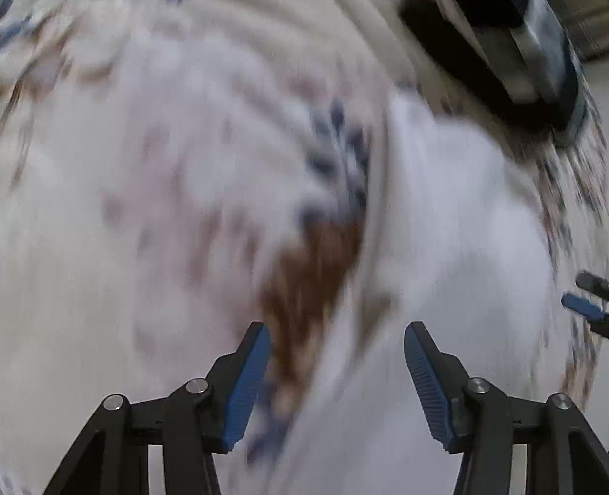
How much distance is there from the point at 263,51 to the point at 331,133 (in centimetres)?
7.8

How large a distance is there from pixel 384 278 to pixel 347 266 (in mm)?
25

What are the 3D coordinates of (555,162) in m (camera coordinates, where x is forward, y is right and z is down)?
(0.353, 0.413, -0.146)

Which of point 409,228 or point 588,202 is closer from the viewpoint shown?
point 409,228

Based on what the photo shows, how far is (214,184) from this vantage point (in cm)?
15.8

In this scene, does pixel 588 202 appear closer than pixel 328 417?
No

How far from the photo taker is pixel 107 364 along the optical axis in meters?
0.124

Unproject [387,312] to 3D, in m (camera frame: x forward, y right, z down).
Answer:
(0.180, 0.052, 0.041)

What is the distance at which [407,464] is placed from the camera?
18.2 cm

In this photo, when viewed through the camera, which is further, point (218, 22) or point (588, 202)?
point (588, 202)

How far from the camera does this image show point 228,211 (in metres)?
0.159

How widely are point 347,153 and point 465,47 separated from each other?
0.212m

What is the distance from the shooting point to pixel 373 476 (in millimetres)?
170

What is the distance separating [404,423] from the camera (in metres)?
0.184

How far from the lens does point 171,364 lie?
138 mm

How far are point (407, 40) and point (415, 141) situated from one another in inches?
5.38

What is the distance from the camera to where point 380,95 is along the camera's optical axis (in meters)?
0.215

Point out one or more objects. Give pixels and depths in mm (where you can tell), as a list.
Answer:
- white ribbed garment (456, 230)
- floral cloth (90, 220): 130 mm
